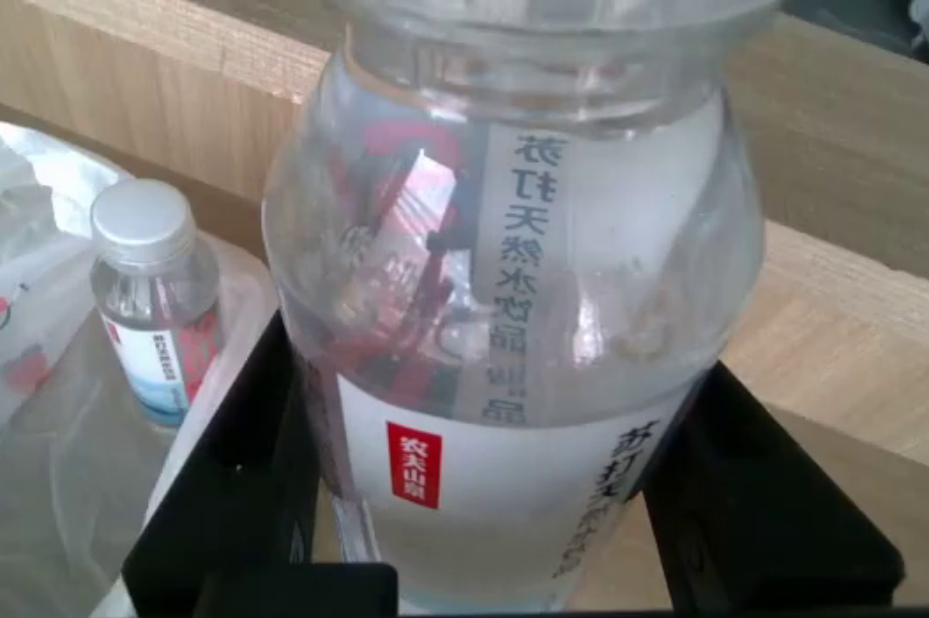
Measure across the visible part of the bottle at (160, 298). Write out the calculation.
Physical size ≈ 5.7 cm
Edge pixels: (105, 322), (217, 274)
Size in pixels = sqrt((217 - 105)^2 + (322 - 274)^2) = 122 px
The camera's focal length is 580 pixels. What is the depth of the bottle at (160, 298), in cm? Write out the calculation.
Depth = focal length * physical size / size in pixels = 580 * 5.7 / 122 = 27.1 cm
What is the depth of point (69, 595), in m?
0.312
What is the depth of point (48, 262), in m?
0.362
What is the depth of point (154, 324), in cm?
28.2
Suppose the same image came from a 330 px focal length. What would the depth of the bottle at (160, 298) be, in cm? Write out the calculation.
Depth = focal length * physical size / size in pixels = 330 * 5.7 / 122 = 15.4 cm
